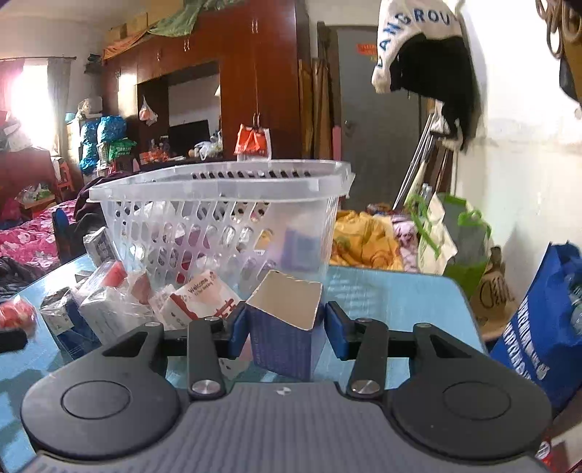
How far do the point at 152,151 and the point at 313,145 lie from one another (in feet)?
6.176

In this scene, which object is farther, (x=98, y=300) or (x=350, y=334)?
(x=98, y=300)

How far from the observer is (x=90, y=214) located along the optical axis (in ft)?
2.934

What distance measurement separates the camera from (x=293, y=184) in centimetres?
17.9

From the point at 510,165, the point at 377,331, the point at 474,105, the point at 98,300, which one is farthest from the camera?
the point at 474,105

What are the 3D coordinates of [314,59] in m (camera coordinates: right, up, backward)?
(0.271, 1.855, -2.293)

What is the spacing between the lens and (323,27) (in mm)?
2190

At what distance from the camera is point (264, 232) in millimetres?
209

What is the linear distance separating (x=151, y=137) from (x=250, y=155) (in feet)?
4.929

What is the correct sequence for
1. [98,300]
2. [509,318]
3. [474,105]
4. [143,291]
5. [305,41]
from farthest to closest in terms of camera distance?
1. [305,41]
2. [474,105]
3. [509,318]
4. [143,291]
5. [98,300]

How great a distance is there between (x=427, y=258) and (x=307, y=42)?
2.524m

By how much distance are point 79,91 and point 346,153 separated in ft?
12.087

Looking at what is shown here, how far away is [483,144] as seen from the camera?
841 millimetres

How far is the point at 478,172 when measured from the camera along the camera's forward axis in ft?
3.047

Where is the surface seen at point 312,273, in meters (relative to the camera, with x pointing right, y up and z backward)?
(0.021, -0.026, -0.232)

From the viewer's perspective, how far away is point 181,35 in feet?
6.764

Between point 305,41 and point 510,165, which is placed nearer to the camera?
point 510,165

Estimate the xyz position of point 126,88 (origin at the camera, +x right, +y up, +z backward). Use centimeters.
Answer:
(-198.4, 189.5, -250.9)

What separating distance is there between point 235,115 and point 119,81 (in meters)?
1.855

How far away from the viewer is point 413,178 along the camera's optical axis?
1652 millimetres

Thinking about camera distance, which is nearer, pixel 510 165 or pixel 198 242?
pixel 198 242

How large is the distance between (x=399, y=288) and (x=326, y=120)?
2.515 metres

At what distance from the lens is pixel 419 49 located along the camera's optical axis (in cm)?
83.5
